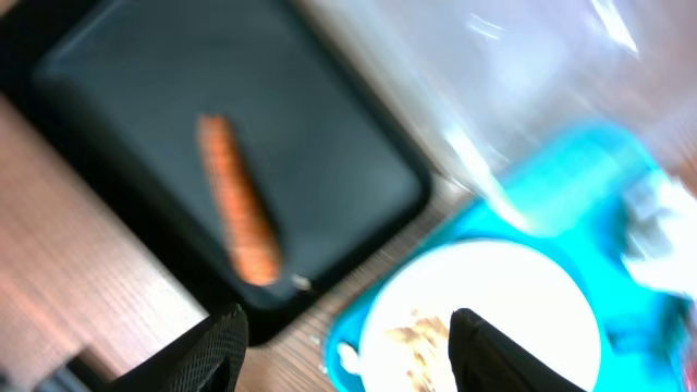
Say someone nudges the white plate at (492, 277) straight toward the middle of the picture. Would it slide left or right?
left
To push the white plate at (492, 277) aside, should the gripper travel along the left or right part of the frame?
right
